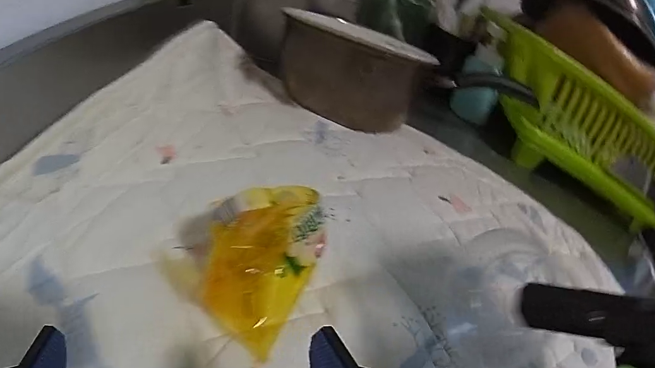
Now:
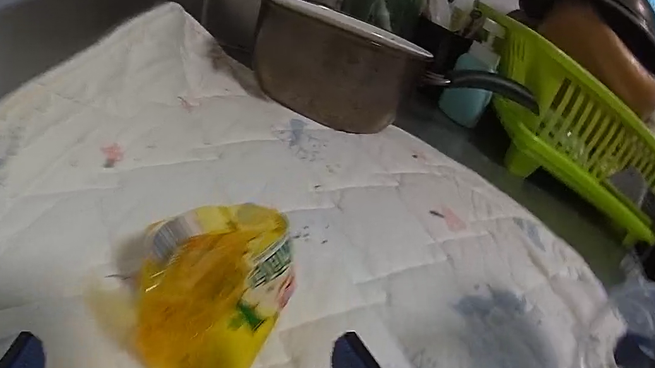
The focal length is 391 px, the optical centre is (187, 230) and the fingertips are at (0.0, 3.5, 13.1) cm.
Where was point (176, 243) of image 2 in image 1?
[231, 217]
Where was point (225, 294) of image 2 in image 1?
[274, 247]
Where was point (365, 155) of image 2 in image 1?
[381, 151]
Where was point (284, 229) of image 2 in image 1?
[316, 202]
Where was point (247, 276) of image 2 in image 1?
[290, 233]
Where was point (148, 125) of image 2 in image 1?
[194, 128]
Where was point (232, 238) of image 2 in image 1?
[275, 210]
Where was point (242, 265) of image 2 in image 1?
[285, 225]
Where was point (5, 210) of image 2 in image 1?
[80, 197]
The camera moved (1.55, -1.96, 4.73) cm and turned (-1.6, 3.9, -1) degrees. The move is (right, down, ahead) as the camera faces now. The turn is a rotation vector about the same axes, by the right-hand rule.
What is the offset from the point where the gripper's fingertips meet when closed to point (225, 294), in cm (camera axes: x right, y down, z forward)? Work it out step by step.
Same point in image 1: (274, 247)
Lens distortion: small
Corrected for the turn = (274, 247) rotated by (1.6, -3.9, 1) degrees = (246, 237)
Disparity in y = 237 - 294 = -57 px
Pixels from centre = 237 - 230 = 7 px
Depth = (focal length * move down - pixels from centre * move ahead) / disparity = (391 * (-1.96) - 7 * 4.73) / (-57) = (-766.36 - 33.11) / (-57) = -799.47 / (-57) = 14.0 cm
Right of the camera = (x - centre x) * depth / focal length = (225 - 187) * 14.0 / 391 = 1.4 cm
Down from the camera = (y - centre y) * depth / focal length = (294 - 230) * 14.0 / 391 = 2.3 cm
Offset = (right, down, depth) - fingertips = (1.4, 2.3, 14.0) - (0.0, 3.5, 13.1) = (1.4, -1.2, 0.9) cm
Is that point where the fingertips would close? maybe
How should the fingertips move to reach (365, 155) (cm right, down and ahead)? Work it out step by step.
Same point in image 1: (381, 151)
Lens distortion: too large to triangulate
Depth ~ 30.7 cm
Right of the camera ~ 15.3 cm
Down from the camera ~ -6.4 cm
Offset = (right, down, depth) - fingertips = (15.3, -6.4, 30.7) - (0.0, 3.5, 13.1) = (15.3, -9.9, 17.6) cm
Is that point where the fingertips would close? no
